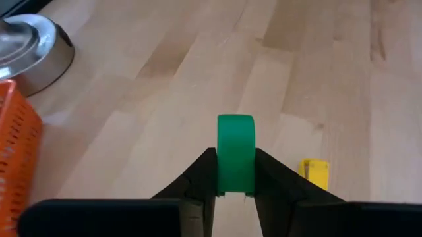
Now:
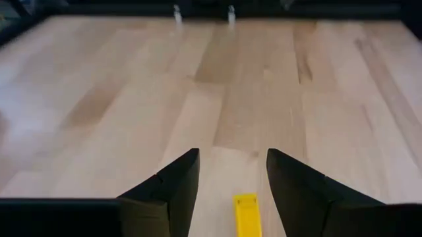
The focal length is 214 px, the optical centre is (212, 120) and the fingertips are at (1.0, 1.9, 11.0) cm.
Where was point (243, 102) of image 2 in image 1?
[311, 73]
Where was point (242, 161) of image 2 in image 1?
[308, 131]
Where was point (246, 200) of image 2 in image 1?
[318, 165]
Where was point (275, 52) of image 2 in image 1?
[347, 21]
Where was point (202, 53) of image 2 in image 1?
[270, 15]
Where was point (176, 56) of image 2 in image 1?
[243, 14]
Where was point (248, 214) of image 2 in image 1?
[318, 175]
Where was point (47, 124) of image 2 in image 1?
[127, 71]
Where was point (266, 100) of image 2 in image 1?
[334, 74]
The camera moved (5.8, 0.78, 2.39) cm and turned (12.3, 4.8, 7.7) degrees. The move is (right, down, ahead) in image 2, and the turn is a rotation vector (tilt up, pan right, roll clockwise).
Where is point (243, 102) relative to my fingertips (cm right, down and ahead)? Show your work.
Match in image 1: (311, 73)
Lens distortion: small
Without the rotation = (311, 73) rotated by (-12.3, -4.8, -7.7) degrees = (284, 110)
Shift in x = 284 - 243 = 41 px
Pixels from centre = 284 - 212 = 72 px
Depth = (focal length * move right - pixels from centre * move ahead) / shift = (214 * 5.8 - 72 * 2.39) / 41 = (1241.2 - 172.08) / 41 = 1069.12 / 41 = 26.1 cm
Right of the camera = (x - centre x) * depth / focal length = (243 - 212) * 26.1 / 214 = 3.8 cm
Down from the camera = (y - centre y) * depth / focal length = (102 - 120) * 26.1 / 214 = -2.2 cm
Offset = (right, down, depth) - fingertips = (3.8, -2.2, 26.1) - (1.0, 1.9, 11.0) = (2.8, -4.1, 15.1) cm
Is that point where the fingertips would close? no
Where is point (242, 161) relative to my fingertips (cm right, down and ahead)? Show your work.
Match in image 1: (308, 131)
Lens distortion: small
Without the rotation = (308, 131) rotated by (-12.3, -4.8, -7.7) degrees = (293, 165)
Shift in x = 293 - 242 = 51 px
Pixels from centre = 293 - 212 = 81 px
Depth = (focal length * move right - pixels from centre * move ahead) / shift = (214 * 5.8 - 81 * 2.39) / 51 = (1241.2 - 193.59) / 51 = 1047.61 / 51 = 20.5 cm
Right of the camera = (x - centre x) * depth / focal length = (242 - 212) * 20.5 / 214 = 2.9 cm
Down from the camera = (y - centre y) * depth / focal length = (161 - 120) * 20.5 / 214 = 3.9 cm
Offset = (right, down, depth) - fingertips = (2.9, 3.9, 20.5) - (1.0, 1.9, 11.0) = (1.9, 2.0, 9.5) cm
Is that point where the fingertips would close? no
